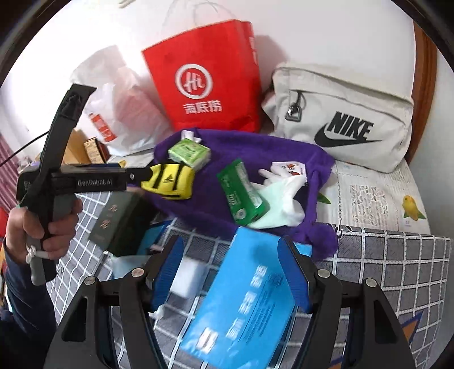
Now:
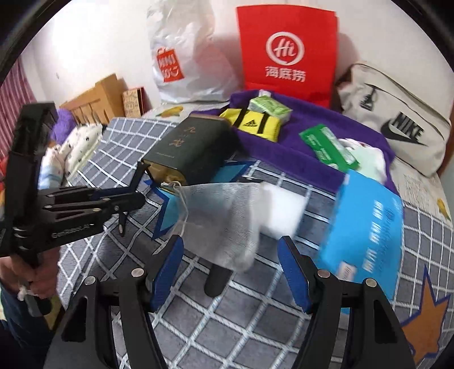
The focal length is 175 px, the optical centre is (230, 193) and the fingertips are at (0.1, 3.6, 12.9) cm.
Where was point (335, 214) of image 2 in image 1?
[212, 283]
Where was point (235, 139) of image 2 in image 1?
[151, 203]
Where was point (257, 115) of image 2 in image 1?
[174, 167]
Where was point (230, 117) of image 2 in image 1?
[153, 175]
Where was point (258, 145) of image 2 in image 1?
[169, 207]
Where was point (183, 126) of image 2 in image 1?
[109, 204]
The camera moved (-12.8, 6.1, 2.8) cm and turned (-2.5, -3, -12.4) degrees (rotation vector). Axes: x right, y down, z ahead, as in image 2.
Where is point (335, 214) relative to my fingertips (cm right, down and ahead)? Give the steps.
Match in image 1: (212, 283)
Lens distortion: too large to triangulate
Depth by eye: about 14.5 cm
Right of the camera: about 10.1 cm
Down from the camera: about 2.0 cm
Offset = (right, down, depth) - fingertips = (10.1, 2.0, 14.5) - (0.1, 3.6, 12.9) = (10.0, -1.6, 1.6) cm
Would closing now pinch that exact spot? no
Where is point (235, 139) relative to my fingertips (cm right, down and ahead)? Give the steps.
Match in image 1: (151, 203)
Lens distortion: too large to triangulate
Depth by eye: about 26.1 cm
Right of the camera: about 0.8 cm
Down from the camera: about -8.3 cm
Offset = (right, down, depth) - fingertips = (0.8, -8.3, 26.1) - (0.1, 3.6, 12.9) = (0.7, -11.9, 13.2) cm
Would closing now pinch that exact spot? no
